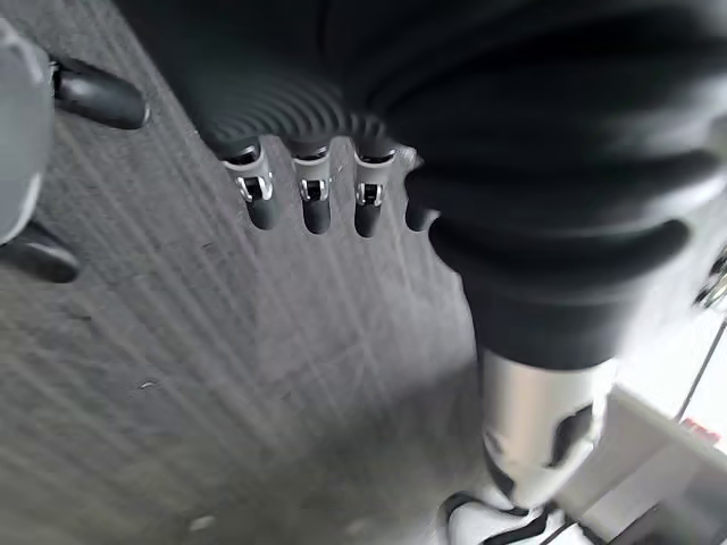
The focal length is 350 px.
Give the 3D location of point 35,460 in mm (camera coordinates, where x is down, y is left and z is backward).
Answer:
(321, 643, -675)

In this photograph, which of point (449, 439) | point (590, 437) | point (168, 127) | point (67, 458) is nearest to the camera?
point (590, 437)

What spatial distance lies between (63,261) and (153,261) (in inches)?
4.70

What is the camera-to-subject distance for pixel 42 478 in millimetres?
699

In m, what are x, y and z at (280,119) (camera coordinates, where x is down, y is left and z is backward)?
(-0.057, 0.030, -0.118)

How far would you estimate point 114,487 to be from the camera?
0.788 meters

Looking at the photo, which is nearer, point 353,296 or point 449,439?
point 353,296

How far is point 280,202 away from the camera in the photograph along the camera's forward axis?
66.0 cm

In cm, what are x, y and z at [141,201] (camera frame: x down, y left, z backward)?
(-14.5, 36.3, -56.4)

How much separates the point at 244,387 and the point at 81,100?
601 mm

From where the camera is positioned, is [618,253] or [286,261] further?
[286,261]

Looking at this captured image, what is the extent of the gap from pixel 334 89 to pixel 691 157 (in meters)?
0.091

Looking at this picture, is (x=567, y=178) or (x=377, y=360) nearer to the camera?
(x=567, y=178)

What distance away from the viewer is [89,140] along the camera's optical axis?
499 mm

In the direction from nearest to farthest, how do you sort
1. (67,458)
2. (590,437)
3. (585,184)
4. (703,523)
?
(585,184)
(590,437)
(67,458)
(703,523)

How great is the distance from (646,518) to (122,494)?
1265mm

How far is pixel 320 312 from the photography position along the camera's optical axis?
821 millimetres

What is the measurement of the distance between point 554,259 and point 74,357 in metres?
0.794

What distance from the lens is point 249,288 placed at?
71.5 cm

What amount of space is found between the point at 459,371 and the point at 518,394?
114.3 centimetres

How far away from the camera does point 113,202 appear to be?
1.798 ft

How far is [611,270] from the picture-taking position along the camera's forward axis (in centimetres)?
6.8

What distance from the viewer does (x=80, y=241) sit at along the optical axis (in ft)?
1.813
